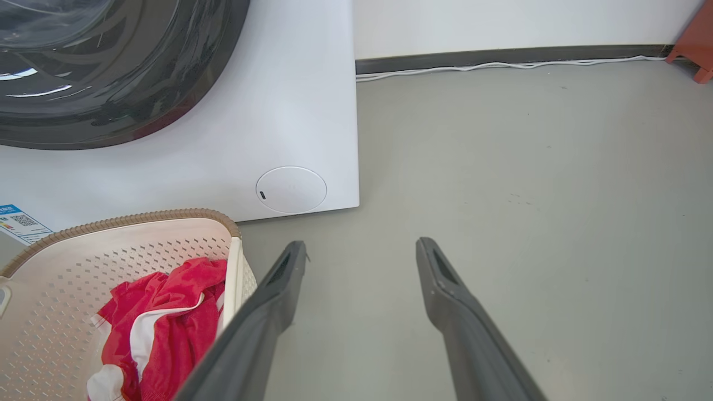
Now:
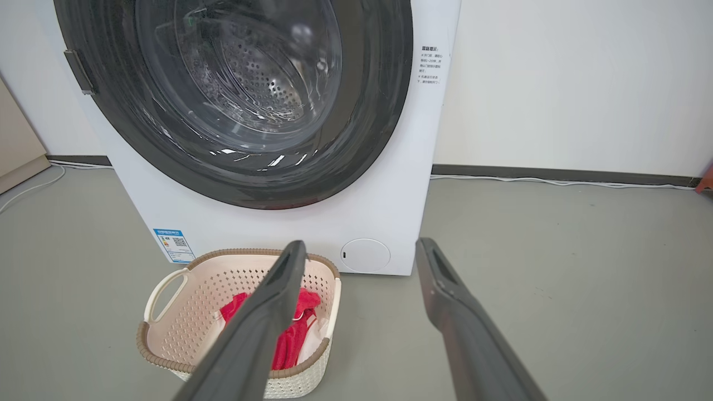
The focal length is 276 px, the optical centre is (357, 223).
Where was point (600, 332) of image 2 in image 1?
[590, 237]
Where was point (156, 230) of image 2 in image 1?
out of view
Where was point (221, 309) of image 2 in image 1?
[101, 312]
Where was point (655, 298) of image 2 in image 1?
[644, 187]
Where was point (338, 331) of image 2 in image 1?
hidden
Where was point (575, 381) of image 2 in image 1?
[569, 303]
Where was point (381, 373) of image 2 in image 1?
[335, 345]
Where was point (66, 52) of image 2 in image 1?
out of view
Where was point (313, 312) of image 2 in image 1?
[226, 287]
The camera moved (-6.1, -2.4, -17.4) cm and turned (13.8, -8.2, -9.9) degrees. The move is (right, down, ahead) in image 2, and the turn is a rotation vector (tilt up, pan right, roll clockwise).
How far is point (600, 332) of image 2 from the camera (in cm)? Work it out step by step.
Same point in image 1: (590, 237)
Lens distortion: too large to triangulate
Depth by eye ≈ 54.4 cm
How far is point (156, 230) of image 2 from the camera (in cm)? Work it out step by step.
Same point in image 1: out of view, so can't triangulate
Depth by eye ≈ 65.5 cm
